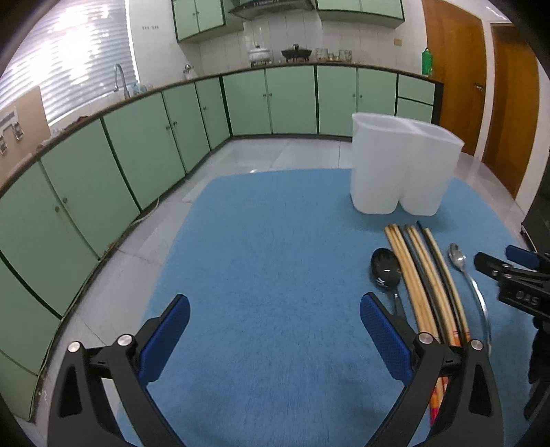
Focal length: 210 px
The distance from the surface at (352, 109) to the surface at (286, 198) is 1.77 m.
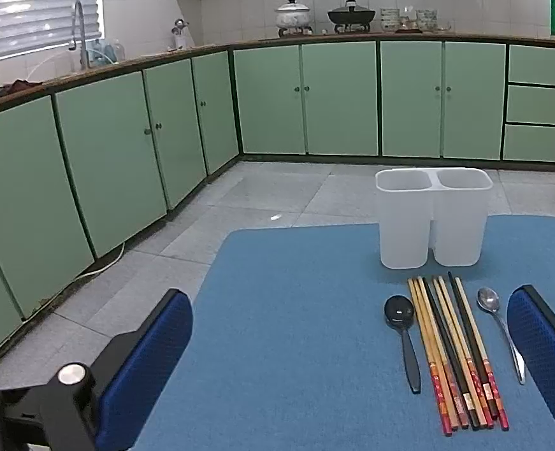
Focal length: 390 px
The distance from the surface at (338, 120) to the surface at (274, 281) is 1.87 m.
